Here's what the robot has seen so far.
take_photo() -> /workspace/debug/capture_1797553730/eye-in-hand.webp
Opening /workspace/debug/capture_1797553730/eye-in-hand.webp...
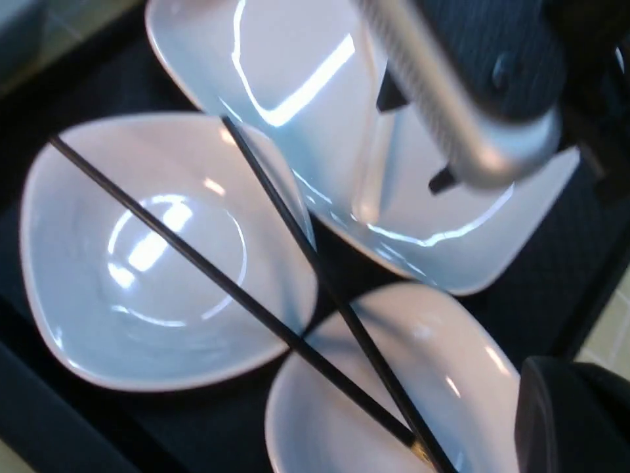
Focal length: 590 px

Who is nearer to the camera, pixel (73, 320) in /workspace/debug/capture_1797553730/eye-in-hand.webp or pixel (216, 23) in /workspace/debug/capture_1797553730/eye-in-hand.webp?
Pixel (73, 320) in /workspace/debug/capture_1797553730/eye-in-hand.webp.
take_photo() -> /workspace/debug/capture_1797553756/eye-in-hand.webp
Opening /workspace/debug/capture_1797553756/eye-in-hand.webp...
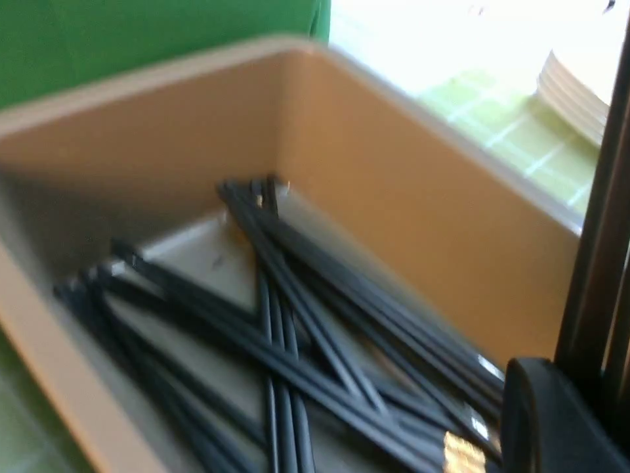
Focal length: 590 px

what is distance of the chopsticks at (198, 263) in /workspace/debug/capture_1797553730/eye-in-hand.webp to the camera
28.3 cm.
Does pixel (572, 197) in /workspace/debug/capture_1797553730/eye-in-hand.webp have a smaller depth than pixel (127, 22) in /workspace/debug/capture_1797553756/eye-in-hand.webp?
No.
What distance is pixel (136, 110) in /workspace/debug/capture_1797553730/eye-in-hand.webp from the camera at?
31.0 cm.
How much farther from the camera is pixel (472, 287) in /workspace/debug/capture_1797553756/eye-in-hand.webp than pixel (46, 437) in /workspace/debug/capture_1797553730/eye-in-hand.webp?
8.5 cm.
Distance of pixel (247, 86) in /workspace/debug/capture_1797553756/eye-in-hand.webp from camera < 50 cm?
Yes.
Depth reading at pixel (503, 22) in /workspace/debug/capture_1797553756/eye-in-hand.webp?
62.8 cm.
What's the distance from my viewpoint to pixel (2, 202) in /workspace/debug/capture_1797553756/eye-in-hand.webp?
26.6 cm.
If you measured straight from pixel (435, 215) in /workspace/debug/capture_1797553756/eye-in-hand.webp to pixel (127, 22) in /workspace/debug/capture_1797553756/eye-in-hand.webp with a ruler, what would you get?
18.5 cm.
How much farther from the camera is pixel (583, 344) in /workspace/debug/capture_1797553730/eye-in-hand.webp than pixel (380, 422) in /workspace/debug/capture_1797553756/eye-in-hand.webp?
6.5 cm.
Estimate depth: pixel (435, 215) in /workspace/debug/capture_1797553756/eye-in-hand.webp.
32.7 cm.
